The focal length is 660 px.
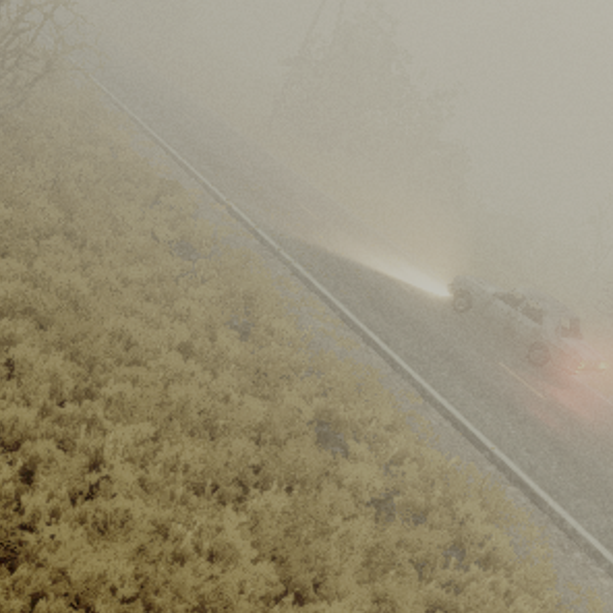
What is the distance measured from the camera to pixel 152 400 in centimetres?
813

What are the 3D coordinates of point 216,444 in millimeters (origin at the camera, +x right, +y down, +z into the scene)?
(-1199, 1831, 8475)

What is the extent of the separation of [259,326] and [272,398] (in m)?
2.28

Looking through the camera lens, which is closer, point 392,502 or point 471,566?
point 471,566

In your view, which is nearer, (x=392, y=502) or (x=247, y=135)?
(x=392, y=502)

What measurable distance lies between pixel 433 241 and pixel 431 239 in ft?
0.37

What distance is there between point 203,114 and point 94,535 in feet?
98.1

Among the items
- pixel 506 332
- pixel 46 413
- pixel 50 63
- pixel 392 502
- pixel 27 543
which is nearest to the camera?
pixel 27 543

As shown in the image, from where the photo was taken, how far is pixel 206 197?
20.1 meters

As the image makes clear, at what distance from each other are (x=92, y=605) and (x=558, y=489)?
876 cm

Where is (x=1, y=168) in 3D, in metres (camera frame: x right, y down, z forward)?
(-6.51, -2.85, 14.06)

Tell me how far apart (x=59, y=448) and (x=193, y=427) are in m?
1.95

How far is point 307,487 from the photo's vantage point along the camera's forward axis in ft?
26.6

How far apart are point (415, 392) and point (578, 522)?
3.75m

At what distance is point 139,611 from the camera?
5.33 m

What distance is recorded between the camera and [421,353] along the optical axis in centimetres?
1494

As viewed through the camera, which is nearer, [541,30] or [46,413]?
[46,413]

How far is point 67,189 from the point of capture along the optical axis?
45.8ft

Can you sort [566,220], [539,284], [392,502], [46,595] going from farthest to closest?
1. [566,220]
2. [539,284]
3. [392,502]
4. [46,595]

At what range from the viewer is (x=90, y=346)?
29.4 feet
